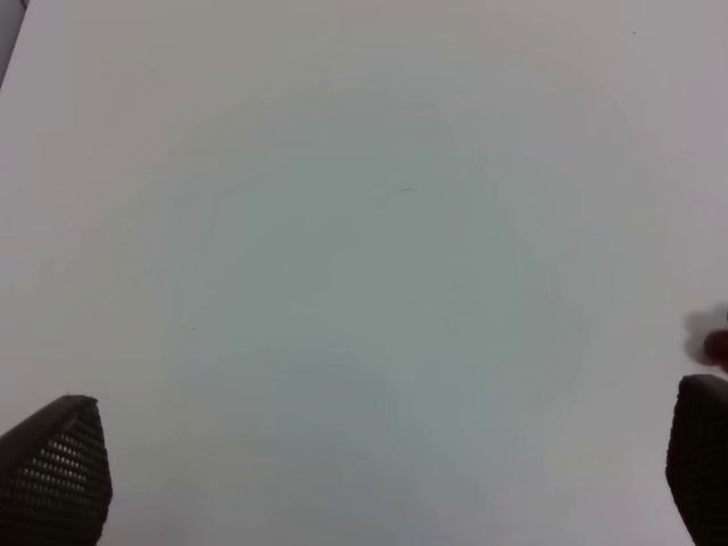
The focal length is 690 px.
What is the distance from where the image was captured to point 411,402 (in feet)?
1.237

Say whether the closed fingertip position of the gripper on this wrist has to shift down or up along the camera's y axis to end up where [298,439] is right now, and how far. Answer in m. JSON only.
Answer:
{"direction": "down", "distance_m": 0.060}

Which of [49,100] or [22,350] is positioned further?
[49,100]

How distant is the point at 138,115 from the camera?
49.7 cm

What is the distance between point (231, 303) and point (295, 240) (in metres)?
0.057

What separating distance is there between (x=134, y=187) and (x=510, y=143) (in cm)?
25.3

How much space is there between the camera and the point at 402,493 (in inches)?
13.87

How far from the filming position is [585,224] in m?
0.432

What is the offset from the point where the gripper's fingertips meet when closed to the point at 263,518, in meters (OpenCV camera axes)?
(-0.056, 0.094, 0.229)

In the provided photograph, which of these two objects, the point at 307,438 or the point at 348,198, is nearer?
the point at 307,438

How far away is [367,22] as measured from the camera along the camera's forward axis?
0.538 meters

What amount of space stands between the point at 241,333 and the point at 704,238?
28.3 cm

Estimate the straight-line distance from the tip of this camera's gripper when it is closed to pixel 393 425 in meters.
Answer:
0.256

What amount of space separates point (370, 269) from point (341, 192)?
62 mm

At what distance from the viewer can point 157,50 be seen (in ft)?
1.738

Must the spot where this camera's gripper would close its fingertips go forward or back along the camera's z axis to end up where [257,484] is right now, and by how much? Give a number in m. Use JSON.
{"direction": "forward", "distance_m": 0.238}

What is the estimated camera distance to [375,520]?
1.135ft

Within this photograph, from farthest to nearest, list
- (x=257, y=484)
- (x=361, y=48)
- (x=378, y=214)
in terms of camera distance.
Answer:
(x=361, y=48), (x=378, y=214), (x=257, y=484)

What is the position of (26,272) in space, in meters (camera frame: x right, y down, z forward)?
(-0.211, -0.001, 0.434)

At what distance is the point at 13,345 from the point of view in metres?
0.408

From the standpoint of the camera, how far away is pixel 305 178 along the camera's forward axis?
1.518 feet

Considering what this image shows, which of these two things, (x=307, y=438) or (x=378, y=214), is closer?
(x=307, y=438)

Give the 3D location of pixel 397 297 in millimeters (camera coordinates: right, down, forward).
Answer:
(18, 14, 412)

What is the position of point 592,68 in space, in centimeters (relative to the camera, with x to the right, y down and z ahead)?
(16.1, -14.8, 50.1)

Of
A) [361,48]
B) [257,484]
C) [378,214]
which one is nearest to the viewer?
[257,484]

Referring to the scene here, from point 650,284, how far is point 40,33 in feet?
1.579

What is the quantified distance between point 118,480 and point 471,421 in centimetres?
18.7
